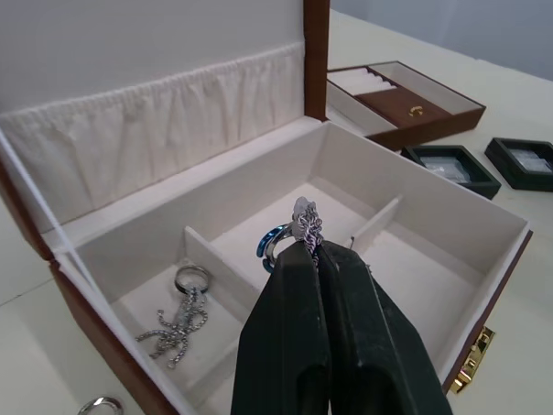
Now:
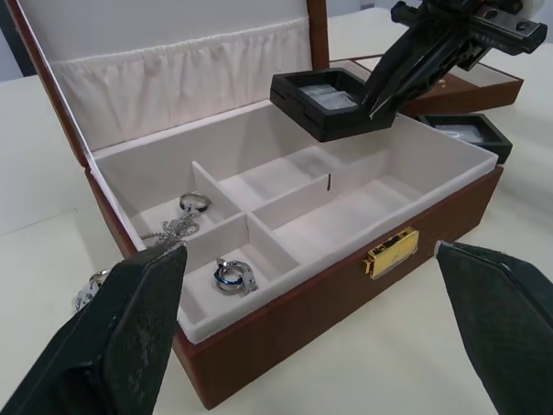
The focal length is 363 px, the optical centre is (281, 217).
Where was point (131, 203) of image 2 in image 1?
[109, 291]
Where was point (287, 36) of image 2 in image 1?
[283, 63]
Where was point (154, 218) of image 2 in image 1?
[143, 307]
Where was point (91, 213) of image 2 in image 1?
[46, 302]
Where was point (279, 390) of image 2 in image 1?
out of view
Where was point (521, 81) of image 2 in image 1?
[484, 107]
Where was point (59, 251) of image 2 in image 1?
[11, 372]
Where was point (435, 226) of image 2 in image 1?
hidden
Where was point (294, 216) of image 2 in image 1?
hidden
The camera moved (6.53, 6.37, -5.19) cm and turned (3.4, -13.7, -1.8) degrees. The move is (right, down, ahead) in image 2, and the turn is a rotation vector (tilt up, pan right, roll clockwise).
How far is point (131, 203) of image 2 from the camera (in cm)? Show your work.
Same point in image 1: (109, 291)
Lens distortion: small
With the camera's turn undone = (109, 291) rotated by (-3.4, 13.7, 1.8) degrees = (202, 303)
Parallax in y = 303 − 203 = 100 px
Pixels from centre = 303 − 217 = 86 px
Depth = (focal length × move down − pixels from centre × move ahead) / parallax = (363 × 6.37 − 86 × (-5.19)) / 100 = (2312.31 − (-446.34)) / 100 = 2758.65 / 100 = 27.6 cm
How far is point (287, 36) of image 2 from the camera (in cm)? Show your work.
Same point in image 1: (283, 63)
Lens distortion: small
With the camera's turn undone = (283, 63) rotated by (-3.4, 13.7, 1.8) degrees = (375, 85)
Parallax in x = 375 − 287 = 88 px
Pixels from centre = 375 − 281 = 94 px
Depth = (focal length × move right − pixels from centre × move ahead) / parallax = (363 × 6.53 − 94 × (-5.19)) / 88 = (2370.39 − (-487.86)) / 88 = 2858.25 / 88 = 32.5 cm
